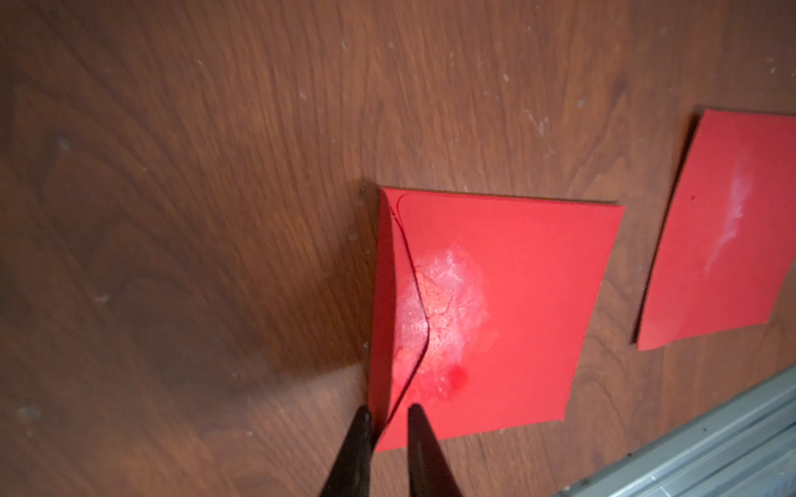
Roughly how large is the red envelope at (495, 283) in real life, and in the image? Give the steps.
Physical size ≈ 10.4 cm
Edges: (485, 431), (502, 197)
Size in the image = √((502 − 485)² + (431 − 197)²) = 235 px
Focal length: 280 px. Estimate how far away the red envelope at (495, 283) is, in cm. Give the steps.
Distance from the camera = focal length × physical size ÷ size in the image = 280 × 10.4 ÷ 235 = 12.4 cm
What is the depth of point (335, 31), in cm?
8.5
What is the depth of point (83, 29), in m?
0.072
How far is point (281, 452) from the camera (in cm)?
11.8
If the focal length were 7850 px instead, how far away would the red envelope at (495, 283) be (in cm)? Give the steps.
Distance from the camera = focal length × physical size ÷ size in the image = 7850 × 10.4 ÷ 235 = 347.4 cm
